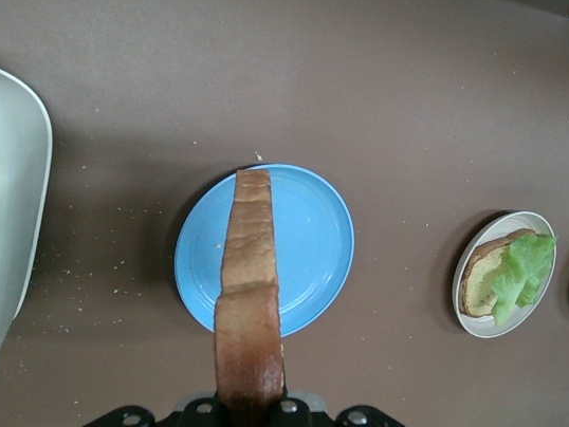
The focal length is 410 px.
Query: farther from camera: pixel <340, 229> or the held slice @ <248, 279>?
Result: pixel <340, 229>
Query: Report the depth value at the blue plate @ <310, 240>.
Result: approx. 46.1cm
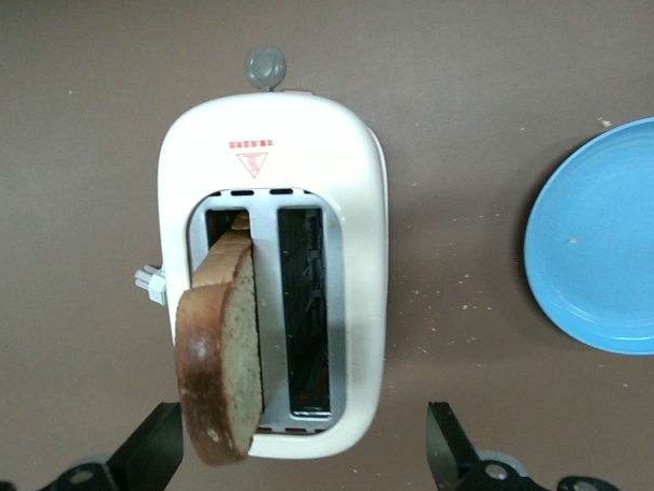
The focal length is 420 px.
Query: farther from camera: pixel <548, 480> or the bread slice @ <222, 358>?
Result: pixel <548, 480>
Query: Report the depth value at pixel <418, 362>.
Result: approx. 40.5cm
